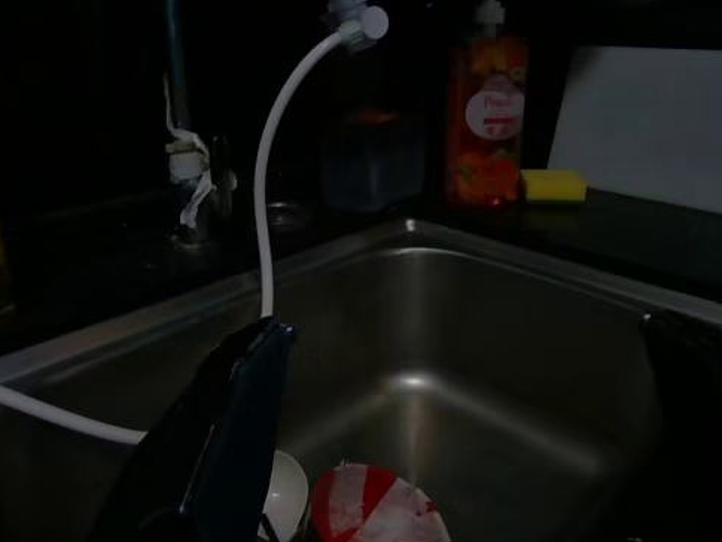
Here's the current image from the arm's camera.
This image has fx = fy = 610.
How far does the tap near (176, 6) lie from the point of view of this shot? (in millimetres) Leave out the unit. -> 524
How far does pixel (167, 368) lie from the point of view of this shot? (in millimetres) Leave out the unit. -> 553
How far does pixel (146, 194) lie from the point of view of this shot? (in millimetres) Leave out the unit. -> 616
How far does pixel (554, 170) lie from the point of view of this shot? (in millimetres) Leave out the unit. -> 799
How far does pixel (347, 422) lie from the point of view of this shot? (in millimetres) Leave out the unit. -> 708
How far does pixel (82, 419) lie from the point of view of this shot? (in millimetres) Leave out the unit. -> 472
